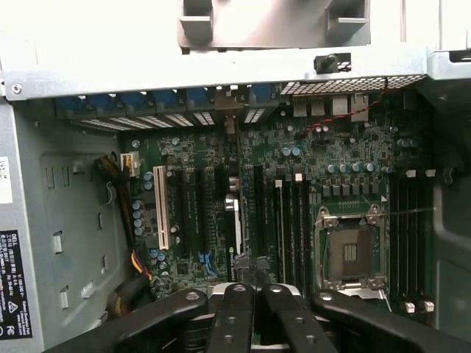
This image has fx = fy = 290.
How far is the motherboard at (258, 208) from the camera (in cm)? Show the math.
True size: about 31.6 cm
Edges: (134, 213), (430, 203)
Size in the image = sqrt((430 - 134)^2 + (213 - 203)^2) = 296 px
Depth = focal length * true size / size in the image = 290 * 31.6 / 296 = 31.0 cm
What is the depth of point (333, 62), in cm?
15.1
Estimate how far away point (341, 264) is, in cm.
31.2
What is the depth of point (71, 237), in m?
0.206
